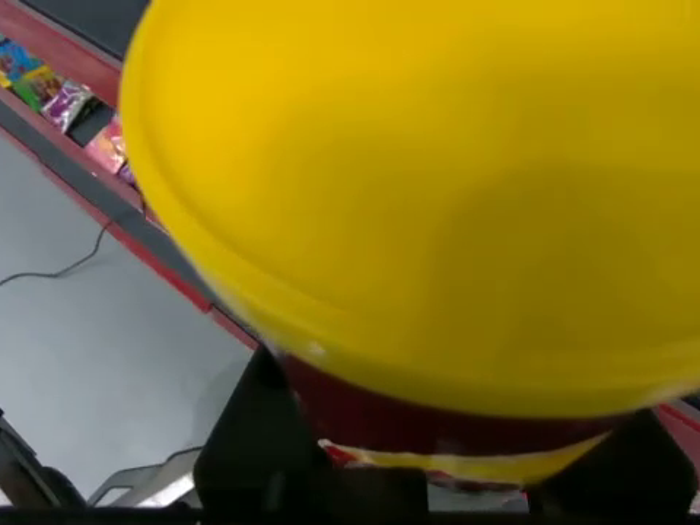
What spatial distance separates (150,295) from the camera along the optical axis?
1.36 meters

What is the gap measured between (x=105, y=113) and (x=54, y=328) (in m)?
0.67

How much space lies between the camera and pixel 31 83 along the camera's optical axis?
3.472 ft

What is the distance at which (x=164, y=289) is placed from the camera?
53.45 inches

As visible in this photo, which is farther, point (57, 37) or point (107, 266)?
point (107, 266)

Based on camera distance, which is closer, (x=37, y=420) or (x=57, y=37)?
(x=57, y=37)

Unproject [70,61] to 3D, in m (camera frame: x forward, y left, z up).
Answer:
(0.470, 0.265, 0.191)

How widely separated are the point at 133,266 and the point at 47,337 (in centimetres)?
29.3

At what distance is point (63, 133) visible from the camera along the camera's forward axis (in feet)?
3.27

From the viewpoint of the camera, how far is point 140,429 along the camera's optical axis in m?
1.21

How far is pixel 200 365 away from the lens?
1247 mm

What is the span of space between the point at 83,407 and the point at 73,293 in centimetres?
33.6

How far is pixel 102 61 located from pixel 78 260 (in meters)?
1.18

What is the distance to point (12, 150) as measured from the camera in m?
1.65

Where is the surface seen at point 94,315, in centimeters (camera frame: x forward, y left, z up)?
(136.8, 70.9, -14.9)

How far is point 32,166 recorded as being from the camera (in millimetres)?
1618

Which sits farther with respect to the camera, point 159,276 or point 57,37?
point 159,276

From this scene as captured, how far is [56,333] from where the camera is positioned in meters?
1.36

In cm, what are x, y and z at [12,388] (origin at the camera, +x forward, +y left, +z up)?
(131.2, 89.0, -33.4)

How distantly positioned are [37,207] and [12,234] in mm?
105

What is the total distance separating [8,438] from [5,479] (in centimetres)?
3.4
